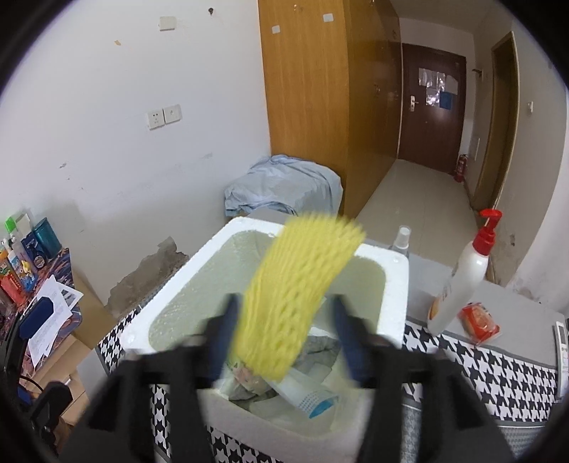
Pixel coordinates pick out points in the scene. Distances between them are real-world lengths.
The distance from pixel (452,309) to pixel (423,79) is 367.0 centimeters.
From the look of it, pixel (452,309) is 21.4 centimeters from the camera.
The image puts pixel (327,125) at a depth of 117.2 centimeters.
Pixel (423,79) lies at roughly 208.9 centimeters from the camera.
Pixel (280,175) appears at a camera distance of 130.0 centimeters.
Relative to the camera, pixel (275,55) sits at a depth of 102.0 centimeters.
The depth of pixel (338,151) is 123.7 centimeters.
